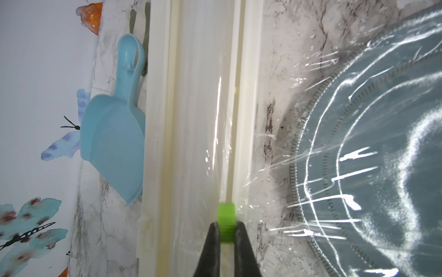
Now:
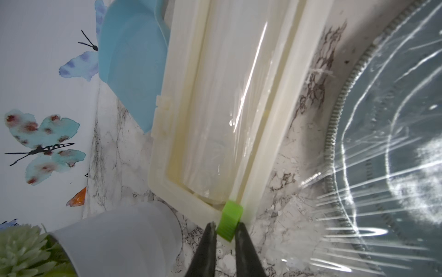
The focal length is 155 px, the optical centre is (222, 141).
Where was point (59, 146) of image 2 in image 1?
[37, 229]
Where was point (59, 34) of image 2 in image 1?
[43, 125]
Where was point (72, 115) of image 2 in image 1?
[53, 194]
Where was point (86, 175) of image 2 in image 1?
[68, 254]
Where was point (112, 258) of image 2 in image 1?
out of view
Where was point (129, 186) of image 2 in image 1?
[115, 259]
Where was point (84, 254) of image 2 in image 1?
out of view
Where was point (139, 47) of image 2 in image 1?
[117, 128]
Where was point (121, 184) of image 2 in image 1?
[106, 258]
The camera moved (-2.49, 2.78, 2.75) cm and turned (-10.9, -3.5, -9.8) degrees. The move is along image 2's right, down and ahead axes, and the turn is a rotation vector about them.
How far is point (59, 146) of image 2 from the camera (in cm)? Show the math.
Same point in image 1: (37, 229)
Lens distortion: small, but non-square pixels can throw off triangulation
Depth by eye ≈ 31.0 cm
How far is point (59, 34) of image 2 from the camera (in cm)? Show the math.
Same point in image 1: (43, 125)
Lens distortion: small, but non-square pixels can throw off triangulation
Depth by eye ≈ 24.0 cm
